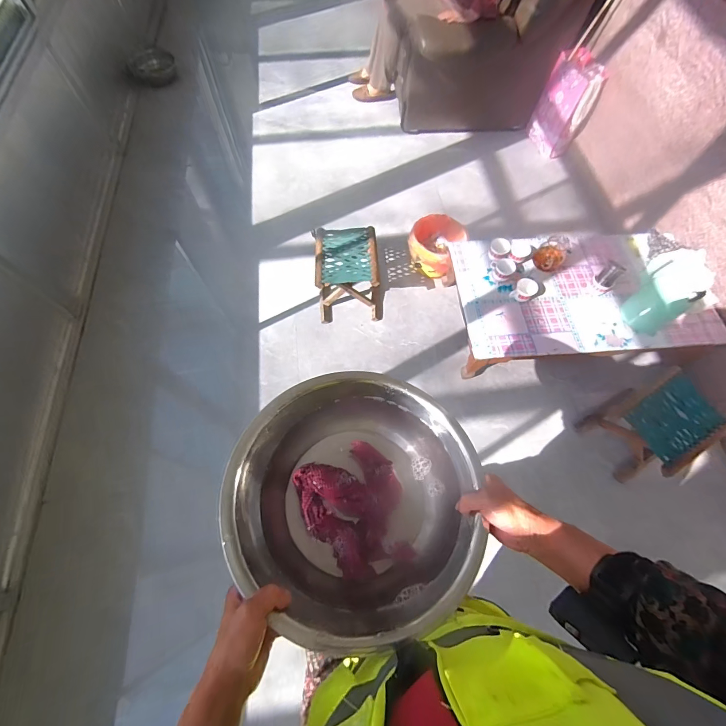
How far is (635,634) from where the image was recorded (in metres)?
0.320

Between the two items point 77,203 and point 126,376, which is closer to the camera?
point 77,203

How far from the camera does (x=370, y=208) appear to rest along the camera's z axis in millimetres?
1891

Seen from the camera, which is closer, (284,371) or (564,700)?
(564,700)

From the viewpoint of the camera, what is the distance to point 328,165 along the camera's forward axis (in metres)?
2.042

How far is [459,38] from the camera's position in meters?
1.743

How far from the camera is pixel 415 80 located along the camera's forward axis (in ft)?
6.293

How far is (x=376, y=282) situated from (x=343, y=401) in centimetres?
89.9

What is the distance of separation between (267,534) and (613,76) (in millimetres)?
2455

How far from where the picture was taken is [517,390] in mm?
1488

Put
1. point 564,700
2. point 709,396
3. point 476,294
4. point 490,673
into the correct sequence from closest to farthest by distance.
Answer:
point 564,700 < point 490,673 < point 476,294 < point 709,396

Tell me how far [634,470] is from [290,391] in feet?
4.906

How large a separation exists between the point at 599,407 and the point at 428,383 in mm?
690

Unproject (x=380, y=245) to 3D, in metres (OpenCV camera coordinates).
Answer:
(0.091, -0.595, 1.767)

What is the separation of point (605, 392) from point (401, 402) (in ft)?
4.248

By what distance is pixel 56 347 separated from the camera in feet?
4.596

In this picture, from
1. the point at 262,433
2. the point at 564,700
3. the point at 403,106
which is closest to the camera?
the point at 564,700

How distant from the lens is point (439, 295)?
164.3 centimetres

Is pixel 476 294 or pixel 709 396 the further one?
pixel 709 396

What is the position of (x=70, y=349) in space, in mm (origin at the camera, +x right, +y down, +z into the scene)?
(-1239, -57, 1477)

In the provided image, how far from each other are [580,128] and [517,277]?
4.342 ft

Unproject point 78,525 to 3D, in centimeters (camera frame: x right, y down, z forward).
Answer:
(-95.9, 54.7, 117.2)

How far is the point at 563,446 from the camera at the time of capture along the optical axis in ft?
4.735
